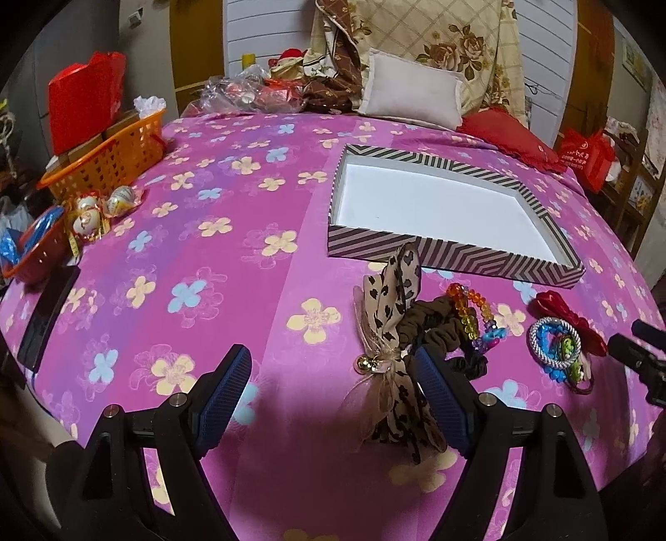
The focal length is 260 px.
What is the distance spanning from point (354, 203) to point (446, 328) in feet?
0.640

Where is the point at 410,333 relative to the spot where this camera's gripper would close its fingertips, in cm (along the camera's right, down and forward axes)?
(5.5, 0.3, 4.5)

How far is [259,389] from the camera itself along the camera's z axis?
0.158 metres

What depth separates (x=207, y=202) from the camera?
0.309m

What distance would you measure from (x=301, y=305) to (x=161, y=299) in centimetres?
13.6

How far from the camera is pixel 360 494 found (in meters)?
0.113

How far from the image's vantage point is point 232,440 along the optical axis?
0.132 metres

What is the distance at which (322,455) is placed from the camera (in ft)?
0.430

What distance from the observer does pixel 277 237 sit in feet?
0.856

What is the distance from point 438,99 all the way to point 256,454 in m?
1.097

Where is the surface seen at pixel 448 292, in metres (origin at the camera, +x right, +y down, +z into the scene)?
(0.095, 0.011, 0.195)

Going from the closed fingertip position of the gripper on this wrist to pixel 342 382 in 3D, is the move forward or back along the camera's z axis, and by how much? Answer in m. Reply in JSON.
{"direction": "forward", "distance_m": 0.034}

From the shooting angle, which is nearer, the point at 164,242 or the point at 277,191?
the point at 164,242

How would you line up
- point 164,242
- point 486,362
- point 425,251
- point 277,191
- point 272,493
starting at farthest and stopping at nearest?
point 277,191 > point 164,242 > point 425,251 > point 486,362 > point 272,493

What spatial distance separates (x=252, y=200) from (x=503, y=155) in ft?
2.364

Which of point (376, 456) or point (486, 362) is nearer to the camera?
point (376, 456)

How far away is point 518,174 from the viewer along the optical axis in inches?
18.93

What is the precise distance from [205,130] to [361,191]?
1.748 feet

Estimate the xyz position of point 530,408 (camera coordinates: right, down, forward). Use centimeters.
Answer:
(16.0, 10.4, 14.1)

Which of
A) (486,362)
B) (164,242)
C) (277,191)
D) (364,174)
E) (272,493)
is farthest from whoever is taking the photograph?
(364,174)

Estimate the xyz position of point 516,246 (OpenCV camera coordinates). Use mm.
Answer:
(241, -44, 273)

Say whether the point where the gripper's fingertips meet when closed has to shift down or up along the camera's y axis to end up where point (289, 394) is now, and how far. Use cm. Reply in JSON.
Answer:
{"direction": "down", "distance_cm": 4.2}

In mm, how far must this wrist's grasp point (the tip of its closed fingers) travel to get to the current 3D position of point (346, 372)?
50

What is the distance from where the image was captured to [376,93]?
2.525 ft

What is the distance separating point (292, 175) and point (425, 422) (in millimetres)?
353

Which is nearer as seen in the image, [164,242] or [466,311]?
[466,311]

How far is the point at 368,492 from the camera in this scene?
114mm
